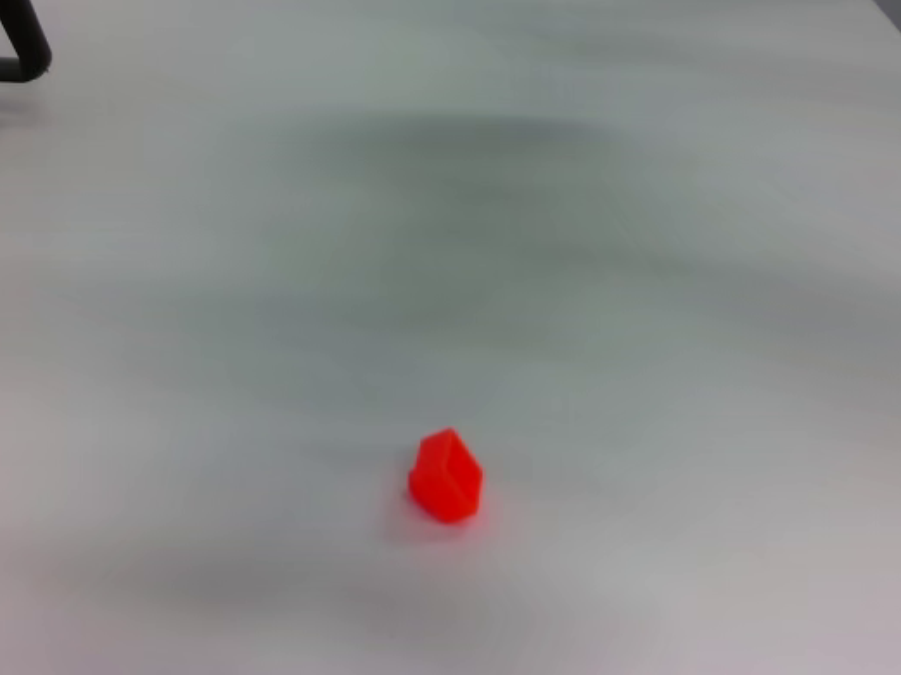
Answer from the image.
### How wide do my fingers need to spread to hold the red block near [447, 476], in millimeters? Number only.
17

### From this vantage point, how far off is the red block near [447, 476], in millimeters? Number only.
250

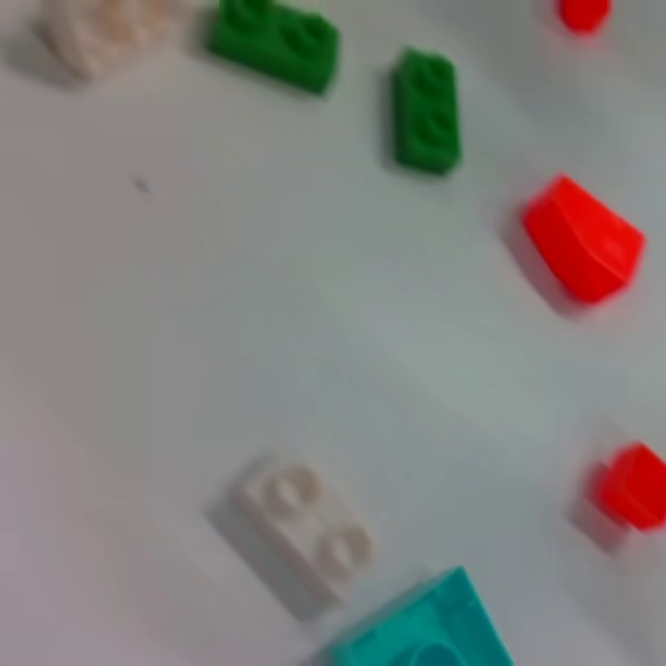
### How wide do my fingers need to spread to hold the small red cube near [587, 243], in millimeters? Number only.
23

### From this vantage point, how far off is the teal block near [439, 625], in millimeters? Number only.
184

